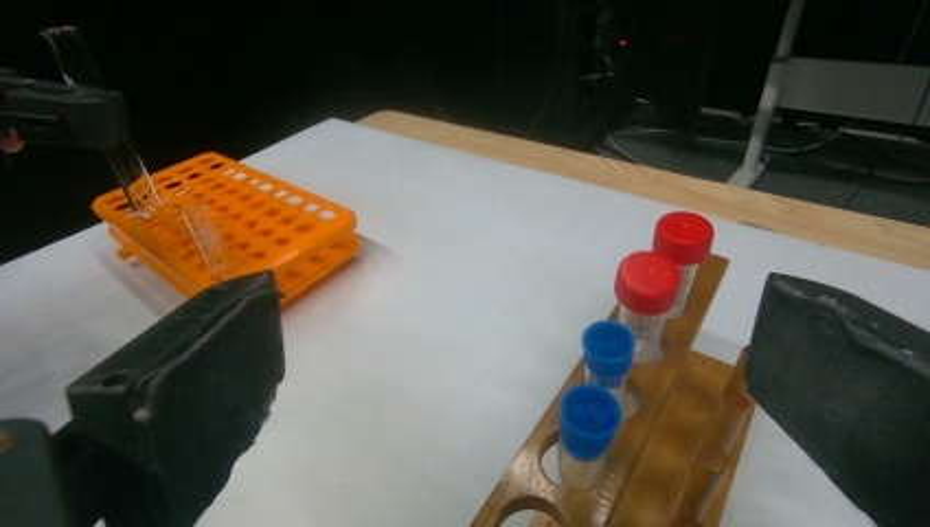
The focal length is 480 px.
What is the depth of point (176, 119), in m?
1.027
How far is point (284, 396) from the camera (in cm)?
29.9
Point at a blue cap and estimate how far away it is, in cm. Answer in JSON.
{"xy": [593, 413], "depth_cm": 13.0}
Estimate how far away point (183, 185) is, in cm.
44.9
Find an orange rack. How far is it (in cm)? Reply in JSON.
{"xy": [273, 227], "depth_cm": 37.6}
